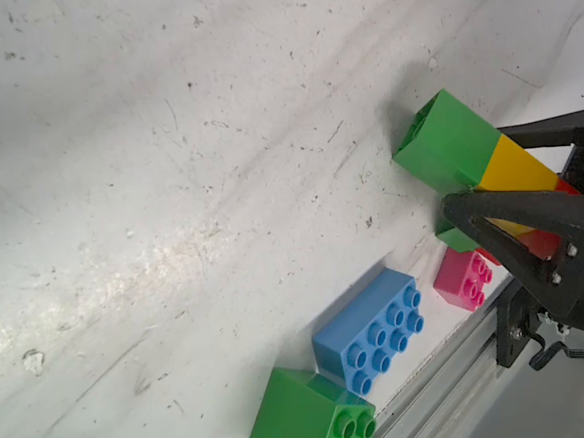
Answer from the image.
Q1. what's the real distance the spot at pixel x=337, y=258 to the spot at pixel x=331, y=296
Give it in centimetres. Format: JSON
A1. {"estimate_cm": 1.8}

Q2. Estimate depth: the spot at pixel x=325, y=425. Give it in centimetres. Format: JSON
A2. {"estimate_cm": 20.4}

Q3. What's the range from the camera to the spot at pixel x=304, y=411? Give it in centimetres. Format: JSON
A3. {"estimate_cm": 21.1}

